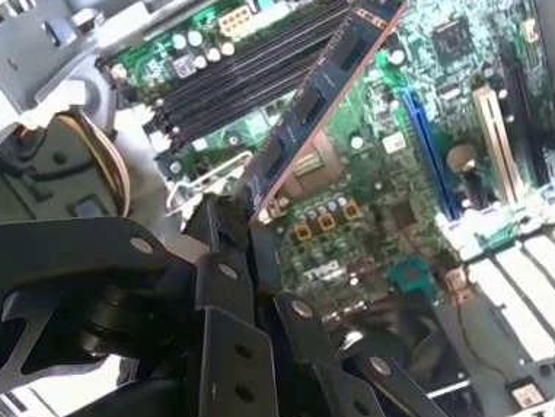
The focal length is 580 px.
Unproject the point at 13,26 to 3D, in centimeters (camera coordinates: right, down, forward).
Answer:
(-11.9, -8.2, 25.5)

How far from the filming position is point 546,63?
38.5 cm

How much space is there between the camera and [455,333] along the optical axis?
0.38m

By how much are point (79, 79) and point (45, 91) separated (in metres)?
0.14

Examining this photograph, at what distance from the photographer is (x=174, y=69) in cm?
36.3

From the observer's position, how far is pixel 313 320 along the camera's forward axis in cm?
12.4

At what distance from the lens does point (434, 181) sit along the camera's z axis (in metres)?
0.41

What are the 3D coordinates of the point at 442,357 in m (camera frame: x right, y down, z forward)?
(0.093, 0.085, 0.332)

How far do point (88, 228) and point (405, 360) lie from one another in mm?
277

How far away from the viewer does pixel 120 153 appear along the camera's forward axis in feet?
1.29

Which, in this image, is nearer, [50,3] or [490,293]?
[50,3]

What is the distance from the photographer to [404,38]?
0.37 meters

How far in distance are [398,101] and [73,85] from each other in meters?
0.20

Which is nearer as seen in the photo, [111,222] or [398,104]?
[111,222]

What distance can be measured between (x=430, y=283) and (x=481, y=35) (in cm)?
16.5

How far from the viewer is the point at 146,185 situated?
405 millimetres

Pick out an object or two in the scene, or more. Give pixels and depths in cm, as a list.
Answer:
- ram (321, 95): 15.3 cm
- green motherboard (386, 177): 41.0 cm
